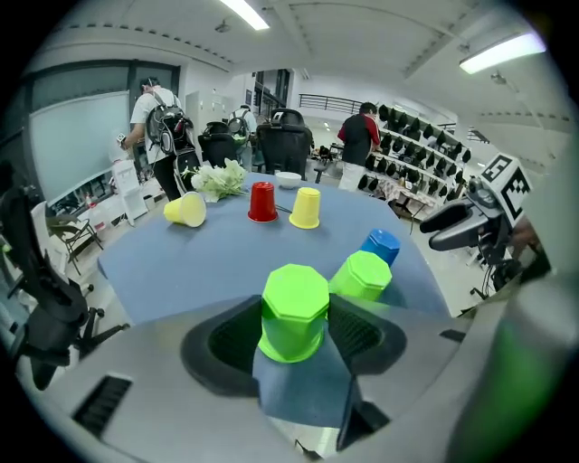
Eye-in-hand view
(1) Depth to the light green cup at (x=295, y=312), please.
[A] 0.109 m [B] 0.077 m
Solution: [B] 0.077 m
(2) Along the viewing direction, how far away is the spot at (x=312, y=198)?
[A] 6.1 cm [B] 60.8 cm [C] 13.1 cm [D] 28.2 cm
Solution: [D] 28.2 cm
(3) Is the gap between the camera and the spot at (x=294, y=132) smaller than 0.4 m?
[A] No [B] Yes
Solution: [A] No
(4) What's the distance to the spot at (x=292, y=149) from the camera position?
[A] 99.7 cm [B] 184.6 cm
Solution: [A] 99.7 cm
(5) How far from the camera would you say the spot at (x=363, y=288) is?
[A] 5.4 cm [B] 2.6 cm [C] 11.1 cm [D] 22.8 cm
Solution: [C] 11.1 cm
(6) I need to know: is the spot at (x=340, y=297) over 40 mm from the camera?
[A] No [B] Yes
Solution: [B] Yes
